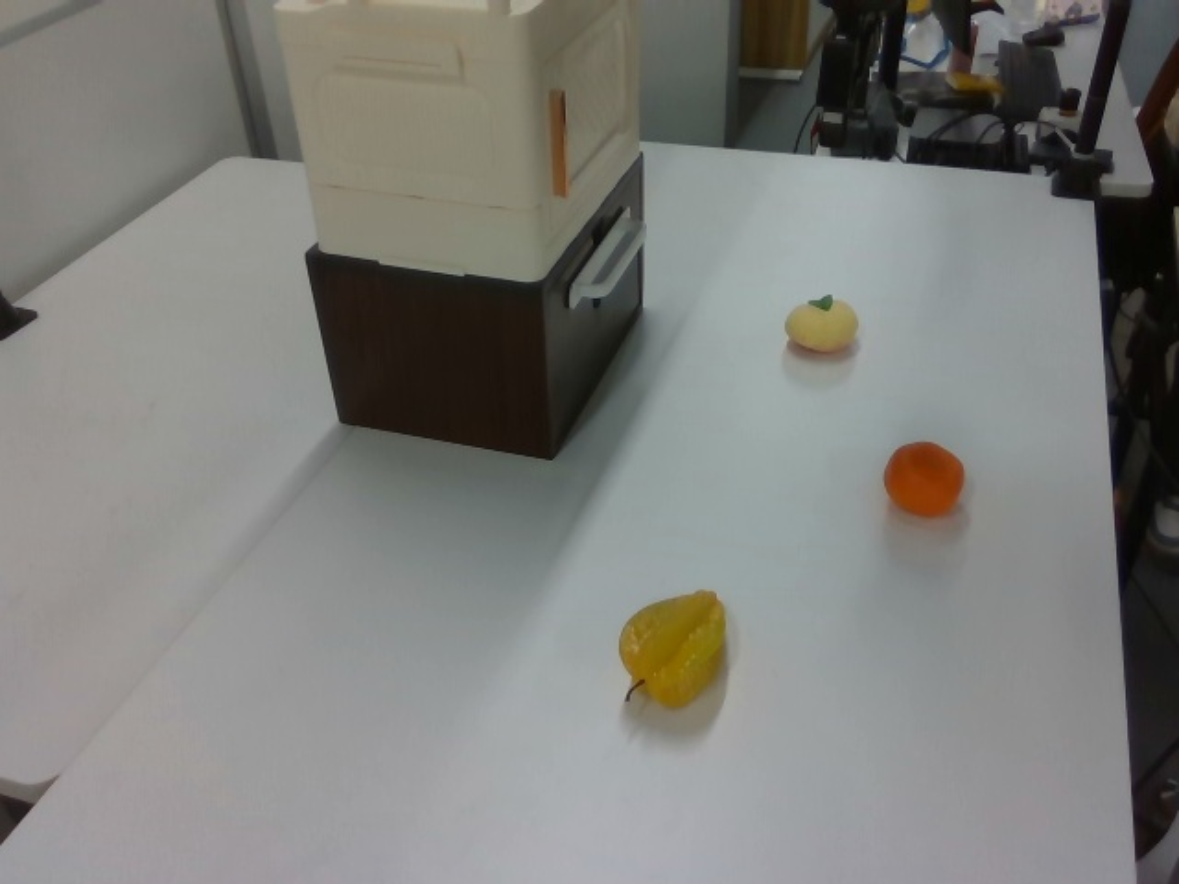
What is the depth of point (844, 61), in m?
0.949
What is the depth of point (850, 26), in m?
0.961
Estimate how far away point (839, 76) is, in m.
0.957
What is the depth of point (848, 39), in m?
0.944
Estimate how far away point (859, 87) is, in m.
1.072
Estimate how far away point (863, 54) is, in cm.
98.1
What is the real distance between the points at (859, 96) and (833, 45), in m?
0.141
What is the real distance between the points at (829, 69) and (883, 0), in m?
0.070
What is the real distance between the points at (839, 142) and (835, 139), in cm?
0.8
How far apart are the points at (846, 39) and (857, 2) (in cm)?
3.4
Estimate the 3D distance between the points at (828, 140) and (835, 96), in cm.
4.9
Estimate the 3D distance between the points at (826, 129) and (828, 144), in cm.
1.8
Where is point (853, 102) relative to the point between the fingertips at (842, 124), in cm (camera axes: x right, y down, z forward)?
1.7, -2.9, 2.8
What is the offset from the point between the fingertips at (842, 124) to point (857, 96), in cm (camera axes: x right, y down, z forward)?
1.9, -3.3, 2.3
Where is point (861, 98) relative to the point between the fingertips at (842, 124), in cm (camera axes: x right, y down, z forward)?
2.3, -3.1, 2.3
